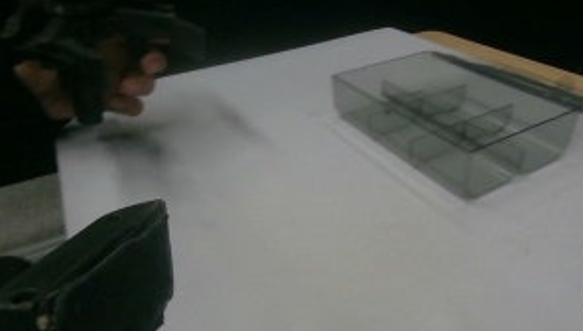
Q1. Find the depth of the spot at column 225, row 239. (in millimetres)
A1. around 300 millimetres

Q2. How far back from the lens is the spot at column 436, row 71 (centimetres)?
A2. around 45.8 centimetres

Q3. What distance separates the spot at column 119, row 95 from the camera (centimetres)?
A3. around 42.1 centimetres

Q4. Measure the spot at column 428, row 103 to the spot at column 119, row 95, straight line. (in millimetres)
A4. around 291 millimetres

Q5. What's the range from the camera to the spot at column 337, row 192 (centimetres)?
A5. around 33.3 centimetres

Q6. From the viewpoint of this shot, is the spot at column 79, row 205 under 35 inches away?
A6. yes

